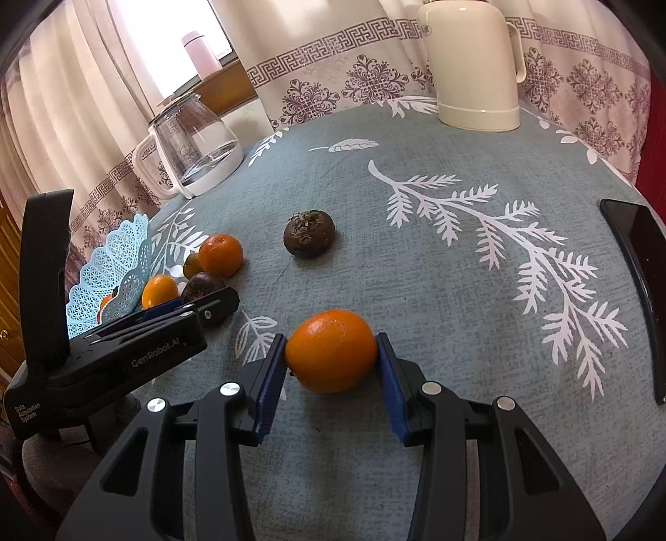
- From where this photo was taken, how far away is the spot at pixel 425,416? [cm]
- Roughly 6.7 cm from the viewpoint.
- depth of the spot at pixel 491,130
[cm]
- Roughly 23.6 cm.
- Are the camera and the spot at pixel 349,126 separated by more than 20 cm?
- Yes
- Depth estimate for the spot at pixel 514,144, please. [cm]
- Around 20.3 cm.
